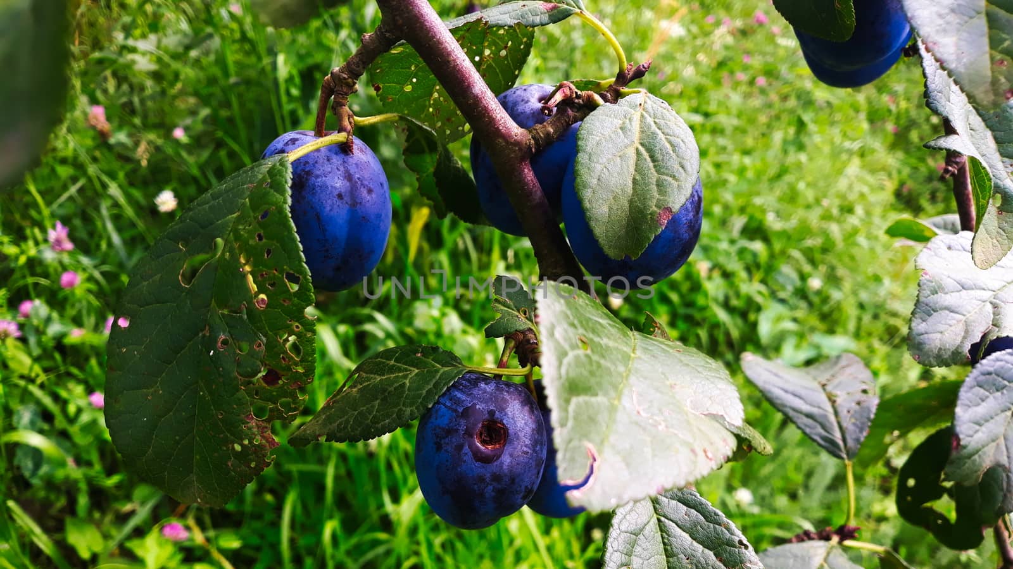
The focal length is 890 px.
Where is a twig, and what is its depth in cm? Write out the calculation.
Location: (351, 80)
Endpoints: (317, 136), (384, 22)
Size in pixels = sqrt((384 - 317)**2 + (136 - 22)**2) = 132 px
Real size ~ 3.5 cm
Depth = focal length * real size / size in pixels = 890 * 3.5 / 132 = 23.6 cm
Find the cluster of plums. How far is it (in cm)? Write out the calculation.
Location: (572, 207)
Endpoints: (473, 138), (678, 268)
Size in pixels = sqrt((678 - 473)**2 + (268 - 138)**2) = 243 px
Real size ~ 6.8 cm
Depth = focal length * real size / size in pixels = 890 * 6.8 / 243 = 24.9 cm
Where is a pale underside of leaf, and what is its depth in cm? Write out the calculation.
Location: (629, 405)
Endpoints: (538, 308), (700, 476)
Size in pixels = sqrt((700 - 538)**2 + (476 - 308)**2) = 233 px
Real size ~ 4.8 cm
Depth = focal length * real size / size in pixels = 890 * 4.8 / 233 = 18.3 cm
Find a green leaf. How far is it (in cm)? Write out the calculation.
Location: (212, 340)
Endpoints: (172, 495), (261, 161)
Size in pixels = sqrt((261 - 172)**2 + (495 - 161)**2) = 346 px
Real size ~ 8.8 cm
Depth = focal length * real size / size in pixels = 890 * 8.8 / 346 = 22.6 cm
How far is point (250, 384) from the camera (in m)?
0.223
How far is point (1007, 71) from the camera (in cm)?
16.9
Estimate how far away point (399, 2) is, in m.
0.216
